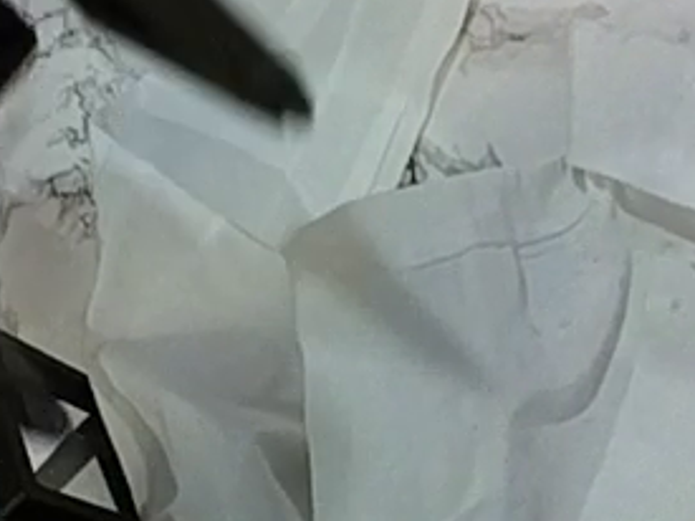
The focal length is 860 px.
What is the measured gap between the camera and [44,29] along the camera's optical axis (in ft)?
1.510

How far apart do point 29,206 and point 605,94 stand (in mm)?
273

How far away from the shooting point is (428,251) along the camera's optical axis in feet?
0.673

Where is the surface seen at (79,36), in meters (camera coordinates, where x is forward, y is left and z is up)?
(0.430, 0.142, 0.117)

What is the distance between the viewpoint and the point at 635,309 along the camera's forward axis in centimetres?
20.6

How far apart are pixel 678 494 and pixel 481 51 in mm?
155

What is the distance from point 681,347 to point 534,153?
2.98 inches

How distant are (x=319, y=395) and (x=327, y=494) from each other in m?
0.023

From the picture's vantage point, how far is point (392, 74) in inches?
11.25

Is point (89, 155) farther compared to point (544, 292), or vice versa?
point (89, 155)

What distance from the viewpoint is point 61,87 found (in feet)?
1.367

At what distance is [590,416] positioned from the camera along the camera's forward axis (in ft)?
0.664

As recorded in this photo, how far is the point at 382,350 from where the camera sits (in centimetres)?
19.8

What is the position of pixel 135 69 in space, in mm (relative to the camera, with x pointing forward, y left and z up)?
(384, 98, 87)

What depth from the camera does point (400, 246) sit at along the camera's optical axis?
0.661ft

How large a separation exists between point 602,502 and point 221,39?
13.9 cm

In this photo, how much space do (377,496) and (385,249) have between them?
5.7 cm

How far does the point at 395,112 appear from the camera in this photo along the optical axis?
279 millimetres

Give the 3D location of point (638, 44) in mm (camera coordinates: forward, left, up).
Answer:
(238, -86, 62)
